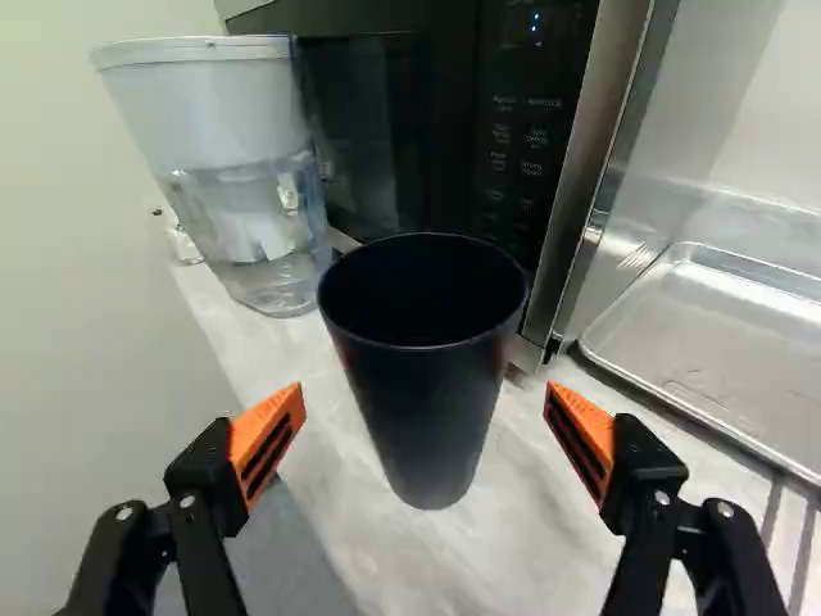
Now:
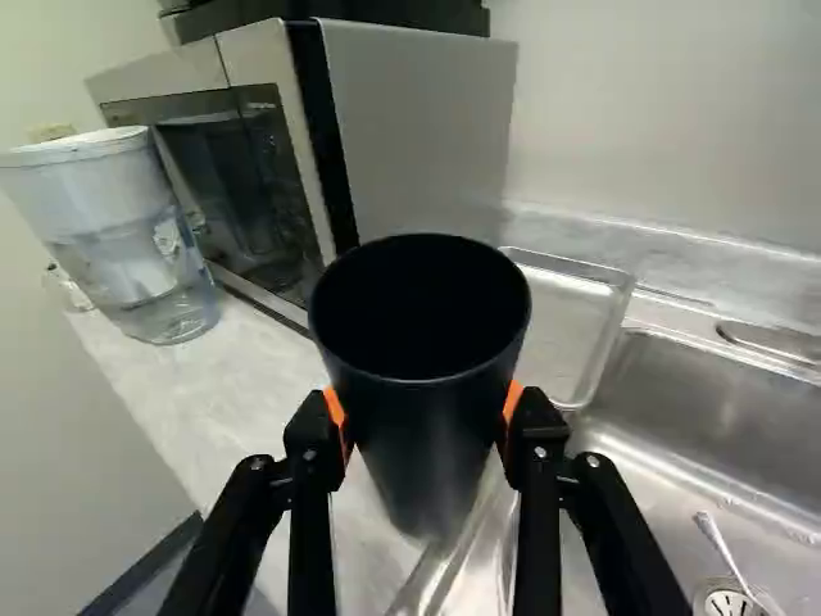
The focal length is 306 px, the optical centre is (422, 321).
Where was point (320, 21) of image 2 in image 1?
out of view
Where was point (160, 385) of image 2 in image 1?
[271, 367]
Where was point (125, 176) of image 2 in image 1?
[262, 95]
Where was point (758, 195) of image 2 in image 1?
out of view
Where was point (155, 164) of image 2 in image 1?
[297, 87]
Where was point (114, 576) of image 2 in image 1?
hidden
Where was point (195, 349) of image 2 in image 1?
[307, 327]
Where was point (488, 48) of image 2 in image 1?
out of view
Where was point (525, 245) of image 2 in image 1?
[720, 243]
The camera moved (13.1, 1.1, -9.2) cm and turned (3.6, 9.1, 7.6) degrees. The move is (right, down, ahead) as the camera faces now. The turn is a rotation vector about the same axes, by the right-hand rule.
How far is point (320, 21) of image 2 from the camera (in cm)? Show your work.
Same point in image 1: out of view, so can't triangulate
Estimated depth ≈ 19.8 cm
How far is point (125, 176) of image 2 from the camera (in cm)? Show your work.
Same point in image 1: (262, 95)
Lens distortion: too large to triangulate
Estimated depth ≈ 31.2 cm
